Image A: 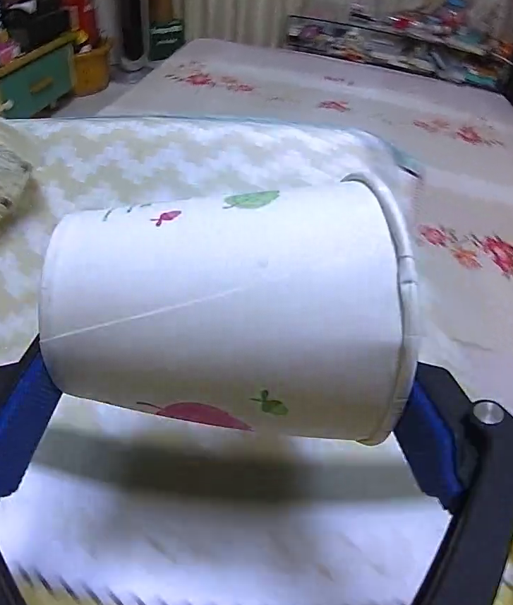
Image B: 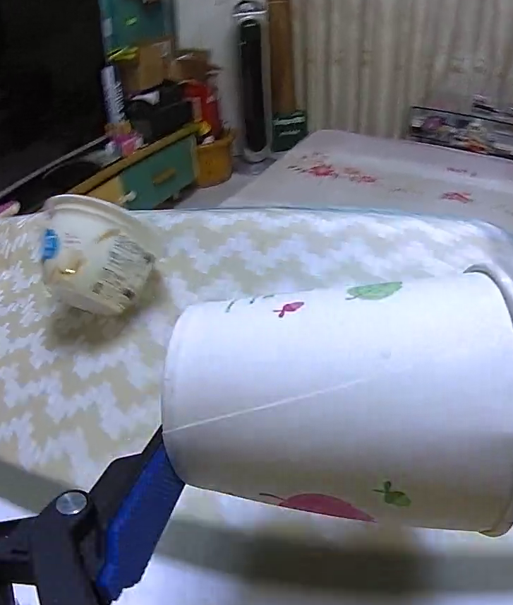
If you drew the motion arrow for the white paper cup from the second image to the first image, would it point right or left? left
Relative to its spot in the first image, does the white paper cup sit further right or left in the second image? right
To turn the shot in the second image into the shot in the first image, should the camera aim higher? no
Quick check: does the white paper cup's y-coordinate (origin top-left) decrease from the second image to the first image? yes
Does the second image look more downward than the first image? no
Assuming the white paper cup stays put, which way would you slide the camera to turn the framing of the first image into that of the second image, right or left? left
